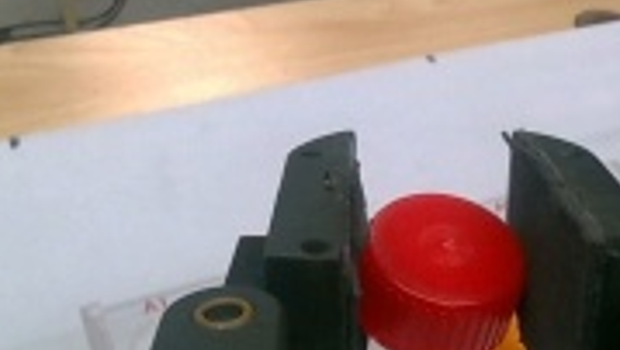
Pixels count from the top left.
Would you say the red-capped tube at (441, 278) is behind the spot at pixel (167, 157), depth-wise, from the camera's view? Answer in JSON.
Answer:
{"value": false}
Which of these is closer to the viewer: the spot at pixel (337, 330) or the spot at pixel (157, 123)? Answer in JSON.
Answer:
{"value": "spot at pixel (337, 330)"}
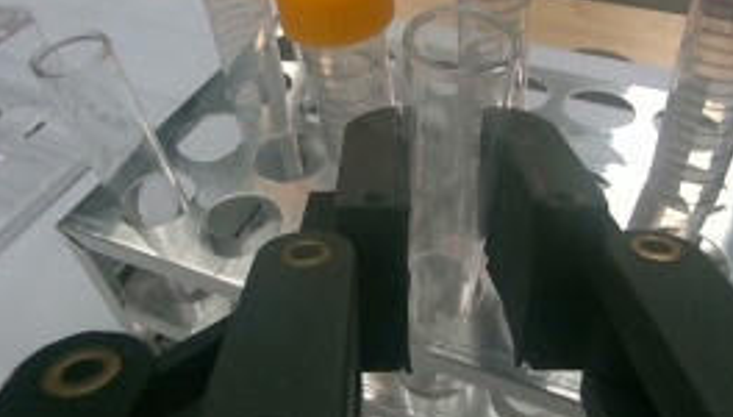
Would you say the spot at pixel (378, 9) is behind the spot at pixel (320, 293), depth-wise, from the camera's view? Answer in JSON.
Answer:
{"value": true}
Which of these is closer to the viewer: the spot at pixel (367, 190) or the spot at pixel (631, 76)? Answer in JSON.
Answer:
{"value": "spot at pixel (367, 190)"}
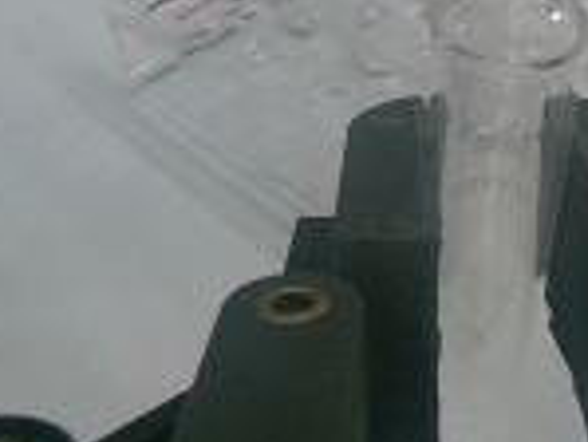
Would you say the spot at pixel (37, 132) is behind the spot at pixel (420, 440), depth-wise, from the camera's view? Answer in JSON.
Answer:
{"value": true}
Which of these is closer to the viewer: the spot at pixel (222, 400) or the spot at pixel (270, 144)? Answer in JSON.
Answer:
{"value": "spot at pixel (222, 400)"}
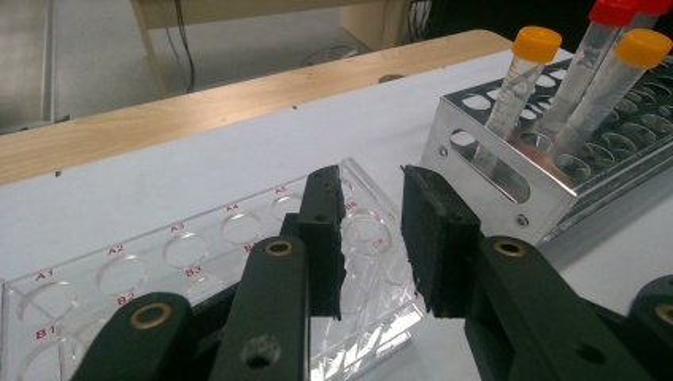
Would you say the spot at pixel (546, 178) is behind the spot at pixel (40, 167), depth-wise, from the camera's view? Answer in JSON.
Answer:
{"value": false}
Which of these is closer to the viewer: the spot at pixel (369, 308) or the spot at pixel (349, 227)? Answer in JSON.
Answer:
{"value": "spot at pixel (369, 308)"}
